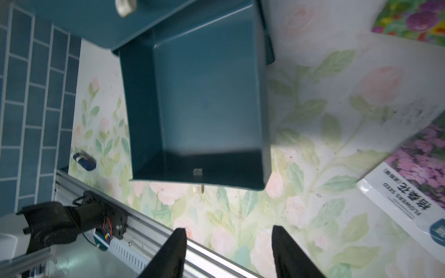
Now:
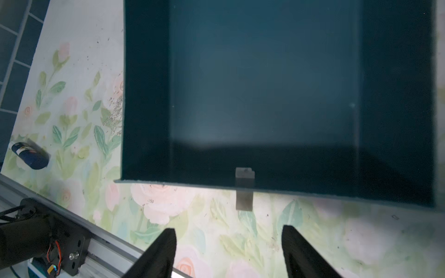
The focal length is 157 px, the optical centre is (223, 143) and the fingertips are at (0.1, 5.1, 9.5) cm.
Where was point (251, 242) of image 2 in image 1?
[226, 215]
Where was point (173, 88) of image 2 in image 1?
[161, 118]
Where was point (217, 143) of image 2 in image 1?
[191, 151]
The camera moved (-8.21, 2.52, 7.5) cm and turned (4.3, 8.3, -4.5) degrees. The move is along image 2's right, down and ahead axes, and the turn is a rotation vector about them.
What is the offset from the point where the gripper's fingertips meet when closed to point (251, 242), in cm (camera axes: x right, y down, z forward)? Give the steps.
Match in image 1: (226, 215)
Lens distortion: small
With the camera's turn undone = (226, 215) rotated by (-4.3, -8.3, 4.5) degrees = (196, 230)
Shift in x = 196 - 251 = -55 px
Pixels from centre = 196 - 223 = -27 px
Depth = (focal length · move right - pixels from centre · move ahead) / shift = (157 · (-8.21) - (-27) · 7.5) / (-55) = (-1288.97 - (-202.5)) / (-55) = -1086.47 / (-55) = 19.8 cm
Right of the camera ≈ 3.5 cm
Down from the camera ≈ 11.8 cm
From the fingertips = (right, down, depth) - fingertips = (3.5, 11.8, 19.8) - (0.1, 5.1, 9.5) = (3.4, 6.7, 10.3) cm
Between the fingers? no
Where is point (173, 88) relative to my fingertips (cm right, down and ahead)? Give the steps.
Match in image 1: (161, 118)
Lens distortion: small
With the camera's turn undone = (161, 118) rotated by (-4.3, -8.3, 4.5) degrees = (136, 123)
Shift in x = 136 - 173 = -37 px
Pixels from centre = 136 - 223 = -87 px
Depth = (focal length · move right - pixels from centre · move ahead) / shift = (157 · (-8.21) - (-87) · 7.5) / (-37) = (-1288.97 - (-652.5)) / (-37) = -636.47 / (-37) = 17.2 cm
Right of the camera ≈ -5.5 cm
Down from the camera ≈ -5.6 cm
From the fingertips = (right, down, depth) - fingertips = (-5.5, -5.6, 17.2) - (0.1, 5.1, 9.5) = (-5.6, -10.7, 7.7) cm
Between the fingers? no
